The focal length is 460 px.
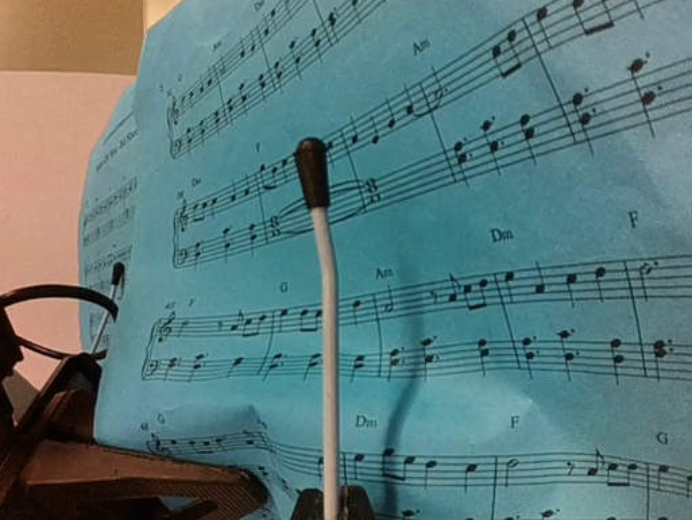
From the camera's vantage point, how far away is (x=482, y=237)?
0.300ft

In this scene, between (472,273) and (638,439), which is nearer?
(638,439)

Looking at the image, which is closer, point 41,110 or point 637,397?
point 637,397

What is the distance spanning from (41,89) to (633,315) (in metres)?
0.787

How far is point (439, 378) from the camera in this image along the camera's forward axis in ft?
0.317

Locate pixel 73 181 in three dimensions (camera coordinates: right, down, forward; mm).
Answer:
(-418, -123, 623)

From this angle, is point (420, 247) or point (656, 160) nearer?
point (656, 160)

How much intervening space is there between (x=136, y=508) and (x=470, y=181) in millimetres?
149

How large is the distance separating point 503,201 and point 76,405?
16.6 centimetres

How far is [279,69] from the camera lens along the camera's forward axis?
140mm

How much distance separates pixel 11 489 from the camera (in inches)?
4.27

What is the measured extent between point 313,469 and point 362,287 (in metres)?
0.049

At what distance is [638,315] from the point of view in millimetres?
70

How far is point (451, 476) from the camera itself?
8.7 centimetres

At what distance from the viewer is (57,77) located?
1.988 feet

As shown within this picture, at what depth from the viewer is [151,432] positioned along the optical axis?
0.135 metres

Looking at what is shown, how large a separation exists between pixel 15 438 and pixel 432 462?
0.145m

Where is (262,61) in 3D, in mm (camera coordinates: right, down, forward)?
(-28, -68, 147)

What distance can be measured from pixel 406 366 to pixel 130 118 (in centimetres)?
21.9

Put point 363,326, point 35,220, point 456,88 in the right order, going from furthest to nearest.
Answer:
point 35,220 > point 363,326 > point 456,88

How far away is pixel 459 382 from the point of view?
94mm

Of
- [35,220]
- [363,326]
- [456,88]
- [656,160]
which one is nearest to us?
[656,160]

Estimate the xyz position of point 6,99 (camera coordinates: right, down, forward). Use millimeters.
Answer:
(-511, -247, 543)
